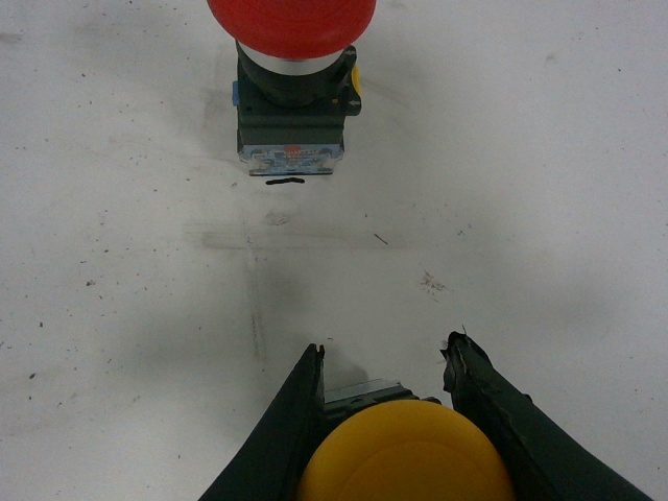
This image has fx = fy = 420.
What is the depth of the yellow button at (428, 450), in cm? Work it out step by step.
Actual span ≈ 3.1 cm
Opposite edges: (316, 450), (496, 450)
Apparent span = 496 - 316 = 180 px
Distance = focal length · actual span / apparent span = 420 · 3.1 / 180 = 7.2 cm
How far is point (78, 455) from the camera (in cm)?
13.0
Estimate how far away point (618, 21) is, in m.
0.197
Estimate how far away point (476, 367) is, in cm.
8.5
